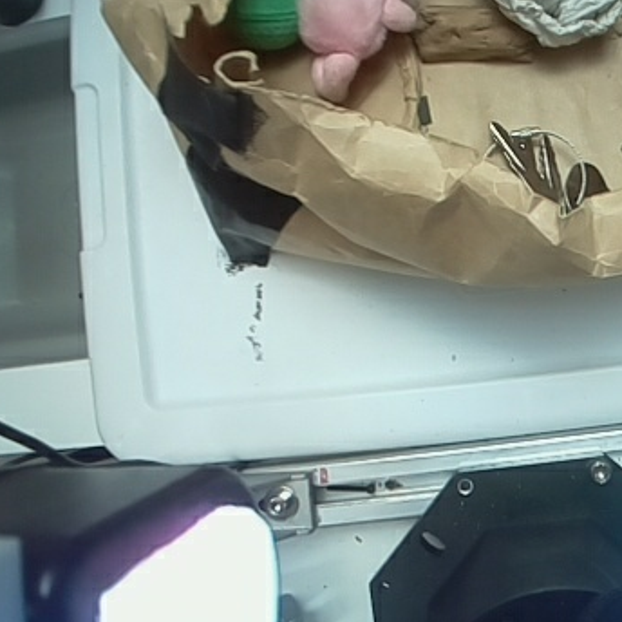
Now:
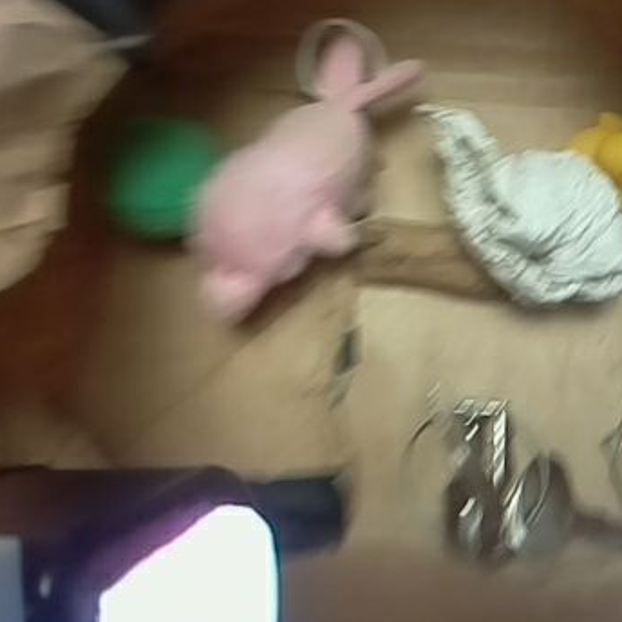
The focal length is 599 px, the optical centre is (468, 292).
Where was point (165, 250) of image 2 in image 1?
[280, 60]
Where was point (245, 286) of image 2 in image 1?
[345, 58]
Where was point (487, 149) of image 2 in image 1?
out of view
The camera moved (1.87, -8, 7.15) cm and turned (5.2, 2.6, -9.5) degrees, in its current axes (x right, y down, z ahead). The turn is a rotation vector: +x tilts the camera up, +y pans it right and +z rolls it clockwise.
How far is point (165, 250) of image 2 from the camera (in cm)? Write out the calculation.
Same point in image 1: (280, 60)
Lens distortion: small
Corrected for the turn = (280, 60) rotated by (-5.2, -2.6, 9.5) degrees = (292, 89)
Shift in y = 89 - 250 = -161 px
Pixels from centre = 89 - 292 = -203 px
Depth = (focal length * move down - pixels from centre * move ahead) / shift = (599 * (-8) - (-203) * 7.15) / (-161) = (-4792 - (-1451.45)) / (-161) = -3340.55 / (-161) = 20.7 cm
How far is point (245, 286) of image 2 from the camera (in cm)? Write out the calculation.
Same point in image 1: (345, 58)
Lens distortion: small
Corrected for the turn = (345, 58) rotated by (-5.2, -2.6, 9.5) degrees = (356, 98)
Shift in y = 98 - 286 = -188 px
Pixels from centre = 98 - 292 = -194 px
Depth = (focal length * move down - pixels from centre * move ahead) / shift = (599 * (-8) - (-194) * 7.15) / (-188) = (-4792 - (-1387.1)) / (-188) = -3404.9 / (-188) = 18.1 cm
